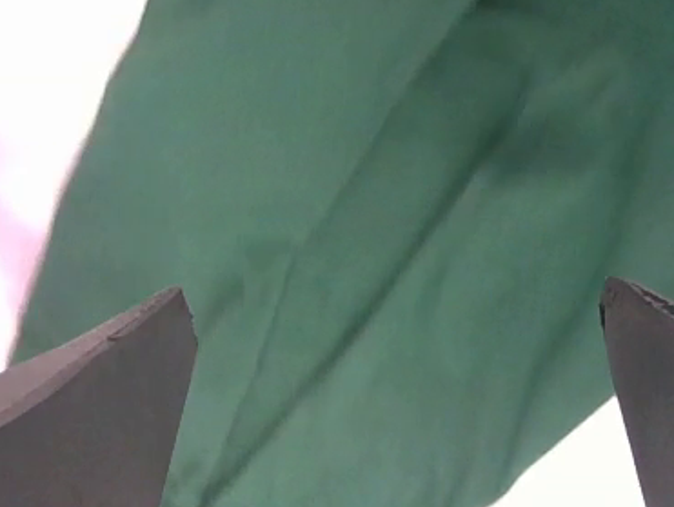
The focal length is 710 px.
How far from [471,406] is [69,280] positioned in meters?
0.237

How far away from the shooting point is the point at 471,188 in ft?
0.906

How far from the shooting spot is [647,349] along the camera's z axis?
11.9cm

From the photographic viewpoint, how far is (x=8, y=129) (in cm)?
38.7

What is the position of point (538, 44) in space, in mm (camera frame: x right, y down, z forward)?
(73, -76, 247)

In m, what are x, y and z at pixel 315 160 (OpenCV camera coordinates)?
(-0.009, -0.041, 0.310)

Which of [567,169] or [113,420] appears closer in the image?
[113,420]

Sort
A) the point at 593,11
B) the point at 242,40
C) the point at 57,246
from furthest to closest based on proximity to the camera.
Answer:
the point at 57,246 > the point at 242,40 > the point at 593,11

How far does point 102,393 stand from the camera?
0.109 metres

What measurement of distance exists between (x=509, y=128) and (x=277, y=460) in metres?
0.236

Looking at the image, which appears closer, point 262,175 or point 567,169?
point 567,169

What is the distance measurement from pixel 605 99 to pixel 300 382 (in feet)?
0.678

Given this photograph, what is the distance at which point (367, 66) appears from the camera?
0.926 ft

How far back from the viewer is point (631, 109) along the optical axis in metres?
0.241

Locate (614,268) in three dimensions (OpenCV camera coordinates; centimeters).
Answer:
(10.7, 0.6, 26.4)

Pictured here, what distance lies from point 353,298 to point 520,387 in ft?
0.275

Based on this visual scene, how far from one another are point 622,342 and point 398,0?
0.176 m

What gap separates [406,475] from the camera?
0.364 m

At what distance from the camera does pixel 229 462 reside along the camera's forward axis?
0.421m

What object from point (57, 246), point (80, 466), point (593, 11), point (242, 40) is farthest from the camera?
point (57, 246)

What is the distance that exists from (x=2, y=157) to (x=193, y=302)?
0.133 metres

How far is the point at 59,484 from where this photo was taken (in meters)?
0.097

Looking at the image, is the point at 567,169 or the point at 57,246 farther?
the point at 57,246
